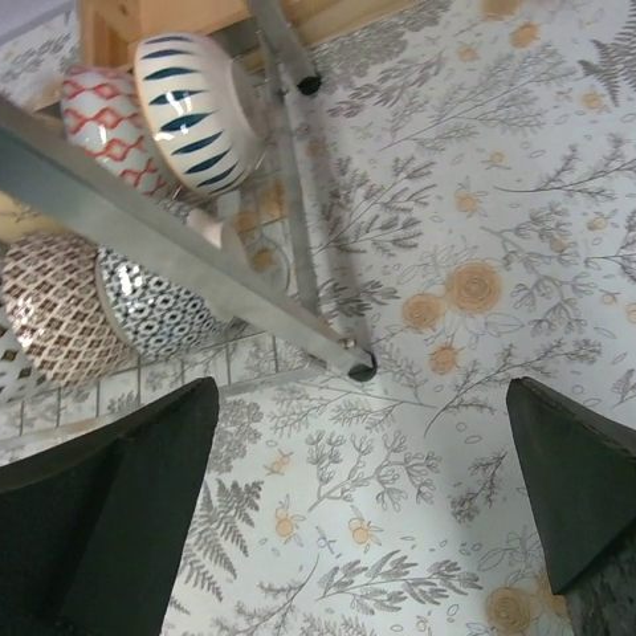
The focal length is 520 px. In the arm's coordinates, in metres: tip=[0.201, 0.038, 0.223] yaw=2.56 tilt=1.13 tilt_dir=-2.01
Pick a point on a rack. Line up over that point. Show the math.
Rack: pixel (40, 162)
Where the gripper would land: (463, 424)
Offset right in the picture: about -0.058 m
Offset up in the picture: about 0.048 m
Picture right, in the arm's axes = (cos(yaw), sin(yaw)) = (cos(2.56), sin(2.56)) = (-0.836, 0.549)
Picture up, in the arm's axes = (-sin(yaw), cos(yaw)) = (-0.549, -0.836)
Move = offset right * picture right + offset up * picture up = -0.058 * (-0.836, 0.549) + 0.048 * (-0.549, -0.836) = (0.022, -0.072) m
New position = tip + move = (0.201, 0.038) + (0.022, -0.072) = (0.223, -0.034) m
Distance to move = sqrt(0.022^2 + (-0.072)^2) = 0.075 m
Lined up before the move (within 0.02 m)? 0.075 >= 0.02, so no
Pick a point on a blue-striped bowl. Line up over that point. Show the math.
Blue-striped bowl: pixel (203, 113)
Where the gripper would land: (463, 424)
Offset right in the picture: about -0.136 m
Offset up in the picture: about 0.188 m
Picture right, in the arm's axes = (cos(yaw), sin(yaw)) = (cos(2.56), sin(2.56)) = (-0.836, 0.549)
Picture up, in the arm's axes = (-sin(yaw), cos(yaw)) = (-0.549, -0.836)
Move = offset right * picture right + offset up * picture up = -0.136 * (-0.836, 0.549) + 0.188 * (-0.549, -0.836) = (0.010, -0.232) m
New position = tip + move = (0.201, 0.038) + (0.010, -0.232) = (0.211, -0.194) m
Distance to move = sqrt(0.010^2 + (-0.232)^2) = 0.232 m
Lined up before the move (within 0.02 m)? 0.232 >= 0.02, so no
